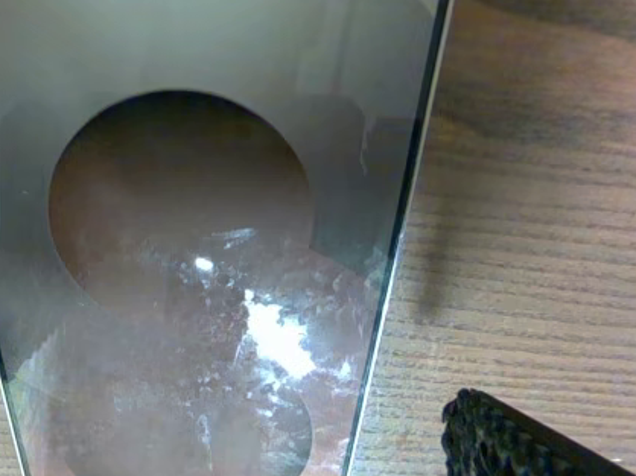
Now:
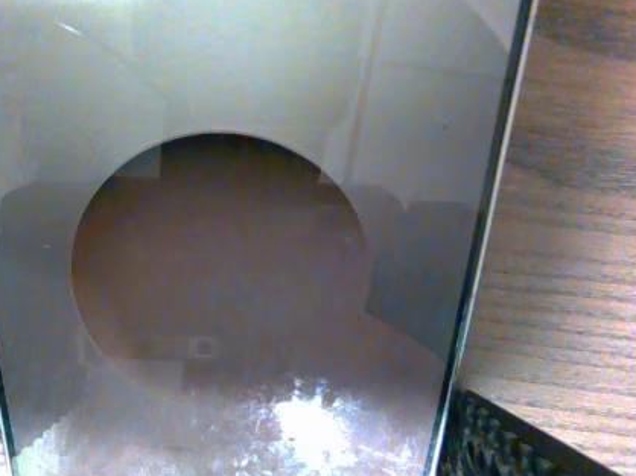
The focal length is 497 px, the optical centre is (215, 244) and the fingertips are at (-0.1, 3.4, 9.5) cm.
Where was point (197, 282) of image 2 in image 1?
[160, 223]
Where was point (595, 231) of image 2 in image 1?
[517, 177]
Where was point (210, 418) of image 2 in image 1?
[176, 341]
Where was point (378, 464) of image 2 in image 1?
[322, 378]
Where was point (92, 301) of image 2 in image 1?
[68, 243]
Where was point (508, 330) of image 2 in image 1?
[439, 264]
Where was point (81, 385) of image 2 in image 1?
[62, 314]
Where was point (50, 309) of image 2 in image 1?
[31, 248]
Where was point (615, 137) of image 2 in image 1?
[535, 92]
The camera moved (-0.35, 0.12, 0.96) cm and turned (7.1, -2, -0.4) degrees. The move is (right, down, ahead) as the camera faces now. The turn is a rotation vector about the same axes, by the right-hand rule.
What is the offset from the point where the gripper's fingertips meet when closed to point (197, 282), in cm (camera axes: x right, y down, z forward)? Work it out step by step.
Match in image 1: (160, 223)
Lens distortion: small
Without the rotation = (160, 223) rotated by (-7.1, 2, 0.4) degrees = (177, 284)
Parallax in x = 177 − 197 = -20 px
Pixels from centre = 177 − 215 = -38 px
Depth = (focal length × move right − pixels from centre × move ahead) ÷ parallax = (497 × (-0.35) − (-38) × 0.96) ÷ (-20) = (-173.95 − (-36.48)) ÷ (-20) = -137.47 ÷ (-20) = 6.9 cm
Right of the camera = (x − centre x) × depth ÷ focal length = (197 − 215) × 6.9 ÷ 497 = -0.2 cm
Down from the camera = (y − centre y) × depth ÷ focal length = (282 − 244) × 6.9 ÷ 497 = 0.5 cm
Offset = (right, down, depth) − fingertips = (-0.2, 0.5, 6.9) − (-0.1, 3.4, 9.5) = (-0.1, -2.9, -2.6) cm
Would the fingertips close on that exact spot? no
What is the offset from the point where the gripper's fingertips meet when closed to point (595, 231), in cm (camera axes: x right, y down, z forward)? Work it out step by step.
Match in image 1: (517, 177)
Lens distortion: small
Without the rotation = (517, 177) rotated by (-7.1, 2, 0.4) degrees = (539, 240)
Parallax in x = 539 − 595 = -56 px
Pixels from centre = 539 − 215 = 324 px
Depth = (focal length × move right − pixels from centre × move ahead) ÷ parallax = (497 × (-0.35) − 324 × 0.96) ÷ (-56) = (-173.95 − 311.04) ÷ (-56) = -484.99 ÷ (-56) = 8.7 cm
Right of the camera = (x − centre x) × depth ÷ focal length = (595 − 215) × 8.7 ÷ 497 = 6.7 cm
Down from the camera = (y − centre y) × depth ÷ focal length = (231 − 244) × 8.7 ÷ 497 = -0.2 cm
Offset = (right, down, depth) − fingertips = (6.7, -0.2, 8.7) − (-0.1, 3.4, 9.5) = (6.8, -3.6, -0.8) cm
Would the fingertips close on that exact spot? no
